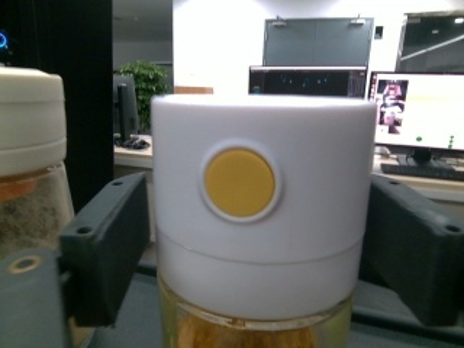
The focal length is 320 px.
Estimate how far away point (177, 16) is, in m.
3.50
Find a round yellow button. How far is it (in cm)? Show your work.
Position in the image: (238, 177)
Opposite edges: (214, 157), (265, 207)
Apparent span = √((265 − 214)² + (207 − 157)²) = 71 px
Real span ≈ 1.3 cm
Depth = focal length × real span ÷ apparent span = 320 × 1.3 ÷ 71 = 5.9 cm
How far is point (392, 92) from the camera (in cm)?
149.6
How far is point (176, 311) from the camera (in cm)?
7.4
